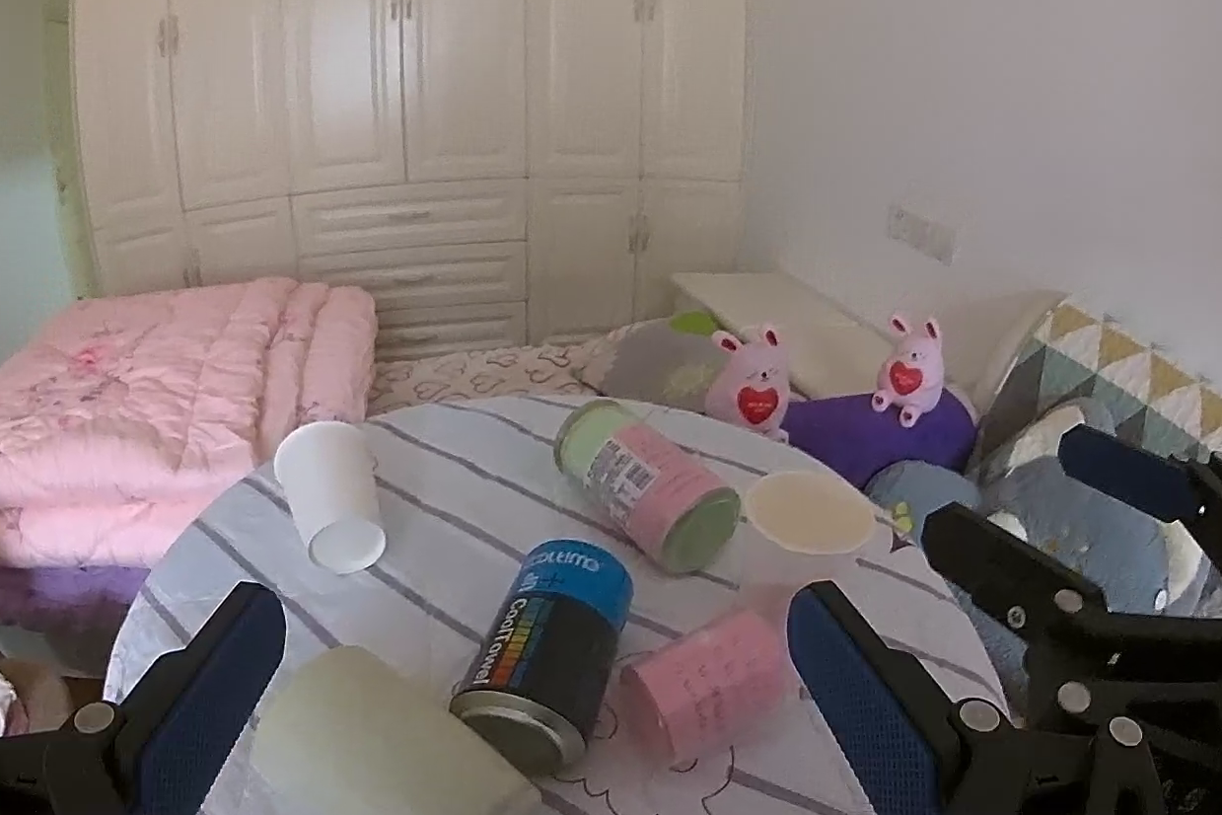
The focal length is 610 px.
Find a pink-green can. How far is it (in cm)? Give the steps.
Pixel: (650, 483)
Edge pixels: (610, 525), (677, 446)
Size in pixels = √((677 − 610)² + (525 − 446)²) = 104 px
True size ≈ 6.7 cm
Distance = focal length × true size / size in pixels = 610 × 6.7 / 104 = 39.3 cm
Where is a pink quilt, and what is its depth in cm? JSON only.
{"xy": [152, 414], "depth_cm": 88.1}
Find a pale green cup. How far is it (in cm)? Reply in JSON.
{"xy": [389, 770], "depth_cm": 19.2}
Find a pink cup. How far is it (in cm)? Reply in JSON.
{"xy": [709, 686], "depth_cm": 23.9}
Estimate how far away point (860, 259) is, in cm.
144.3
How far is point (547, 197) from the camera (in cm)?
195.1
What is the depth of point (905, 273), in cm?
127.2
